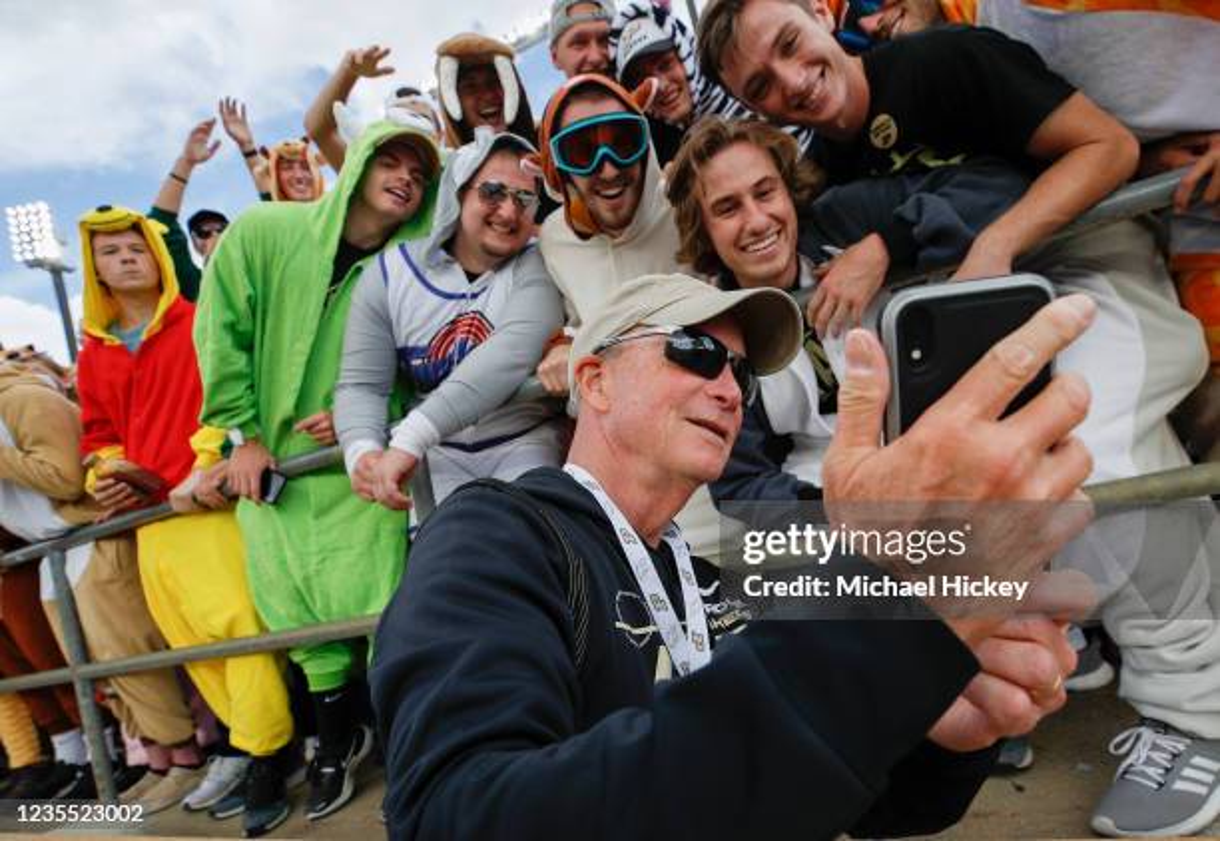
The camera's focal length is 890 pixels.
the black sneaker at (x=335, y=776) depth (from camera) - 161.5 cm.
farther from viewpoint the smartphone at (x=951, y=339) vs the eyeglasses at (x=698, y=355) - The eyeglasses.
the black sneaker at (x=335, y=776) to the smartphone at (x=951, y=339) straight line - 148.7 cm.
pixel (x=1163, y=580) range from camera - 92.5 cm.
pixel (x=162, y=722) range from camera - 204.9 cm.
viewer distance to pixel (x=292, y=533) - 162.9 cm.
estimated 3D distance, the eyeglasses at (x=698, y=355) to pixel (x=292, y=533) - 102.6 cm.
